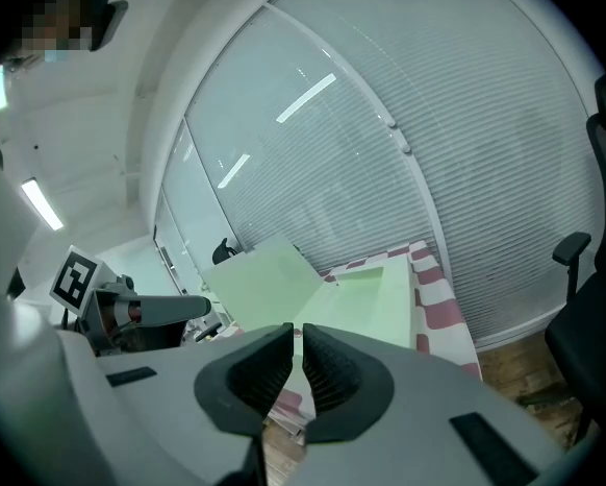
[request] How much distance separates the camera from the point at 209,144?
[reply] Roughly 0.93 m from the viewpoint.
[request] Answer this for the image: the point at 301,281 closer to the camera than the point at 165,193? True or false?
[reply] True.
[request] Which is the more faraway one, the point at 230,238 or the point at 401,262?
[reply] It's the point at 230,238.
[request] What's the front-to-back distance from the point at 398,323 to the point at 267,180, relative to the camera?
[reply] My estimate is 0.62 m.
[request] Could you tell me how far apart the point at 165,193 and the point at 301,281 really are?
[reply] ~2.23 m
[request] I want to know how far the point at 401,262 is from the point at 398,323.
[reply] About 0.21 m, straight-line.
